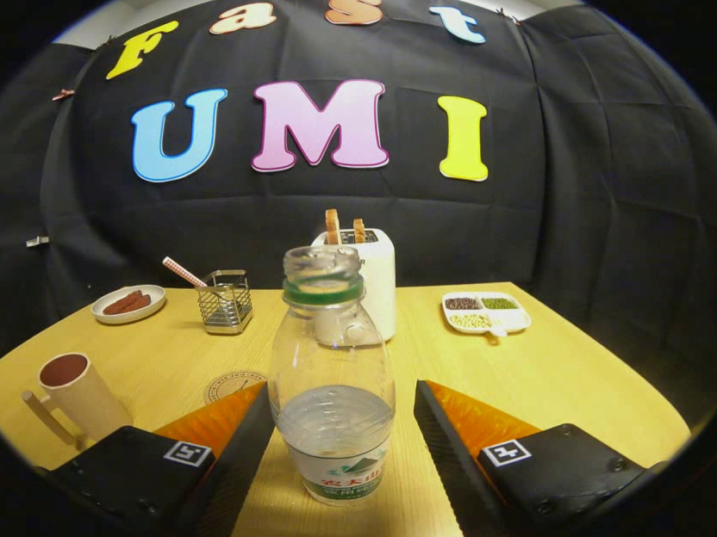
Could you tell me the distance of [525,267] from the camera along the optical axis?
80.5 centimetres

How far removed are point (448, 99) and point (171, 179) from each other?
0.829 m

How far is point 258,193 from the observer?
667 mm

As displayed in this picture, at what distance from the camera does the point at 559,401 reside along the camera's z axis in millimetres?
236

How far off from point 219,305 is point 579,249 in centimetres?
97.8

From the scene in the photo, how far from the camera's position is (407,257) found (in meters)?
0.748

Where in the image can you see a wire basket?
(224,302)

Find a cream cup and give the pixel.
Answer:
(76, 391)

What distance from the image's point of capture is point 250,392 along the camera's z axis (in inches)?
4.86

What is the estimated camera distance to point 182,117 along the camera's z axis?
58.2cm

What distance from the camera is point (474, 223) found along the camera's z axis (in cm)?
74.4

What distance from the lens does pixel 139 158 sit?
23.57 inches

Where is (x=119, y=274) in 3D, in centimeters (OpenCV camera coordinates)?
(-83.7, 2.2, 72.8)

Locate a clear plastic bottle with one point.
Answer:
[333,399]

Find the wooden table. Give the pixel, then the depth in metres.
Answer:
[566,380], 0.270 metres

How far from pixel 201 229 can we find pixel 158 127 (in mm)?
413

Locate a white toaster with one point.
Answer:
(370, 281)

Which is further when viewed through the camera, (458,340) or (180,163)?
(180,163)

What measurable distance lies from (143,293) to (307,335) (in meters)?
0.754

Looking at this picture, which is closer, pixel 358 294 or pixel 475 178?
pixel 358 294

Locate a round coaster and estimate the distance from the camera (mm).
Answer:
(230, 383), 284 mm

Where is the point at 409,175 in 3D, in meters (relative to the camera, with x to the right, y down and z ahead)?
(0.134, -0.276, 0.691)

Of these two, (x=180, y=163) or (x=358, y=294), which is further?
(x=180, y=163)
